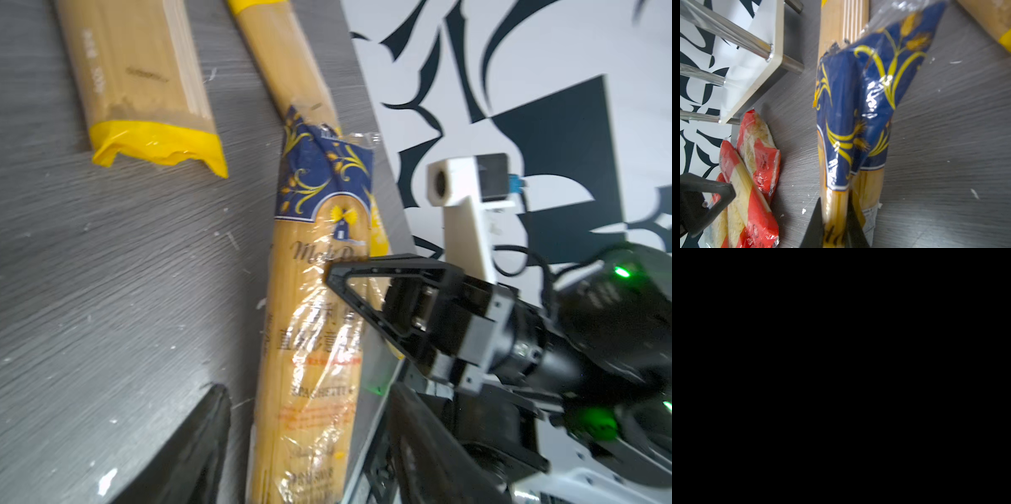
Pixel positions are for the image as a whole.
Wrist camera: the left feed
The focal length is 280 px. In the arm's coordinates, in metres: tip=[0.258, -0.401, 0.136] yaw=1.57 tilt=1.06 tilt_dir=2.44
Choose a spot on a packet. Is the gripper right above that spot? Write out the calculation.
Packet: pixel (312, 349)
Spot straight below the gripper: (148, 367)
Offset right in the image ≈ 0.082 m
Offset up in the image ≈ 0.007 m
Image right, in the arm's axes = (cos(yaw), sin(yaw)) = (cos(1.57), sin(1.57)) = (0.001, 1.000)
Image up, in the arm's axes = (-sin(yaw), cos(yaw)) = (-1.000, 0.001)
Move = offset right × image right + offset up × image up = 0.082 × (0.001, 1.000) + 0.007 × (-1.000, 0.001) = (-0.007, 0.082) m
Target = tip + move = (0.258, -0.401) + (-0.007, 0.082) = (0.251, -0.319) m
Distance to move = √((-0.007)² + 0.082²) = 0.082 m
Lined up (within 0.02 m)? 0.082 ≥ 0.02, so no
